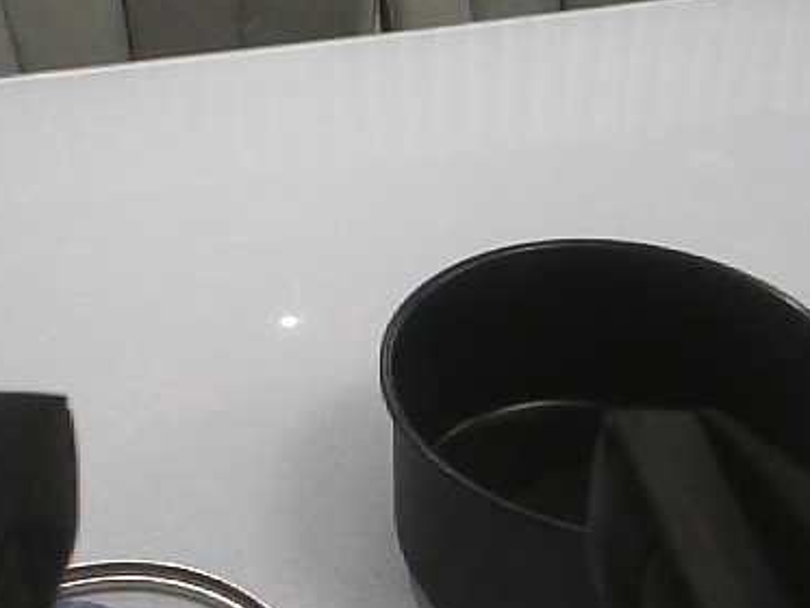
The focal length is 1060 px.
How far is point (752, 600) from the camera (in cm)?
8.3
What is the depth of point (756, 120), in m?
0.75
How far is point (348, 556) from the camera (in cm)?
42.6
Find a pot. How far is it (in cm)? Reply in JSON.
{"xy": [509, 556], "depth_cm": 34.2}
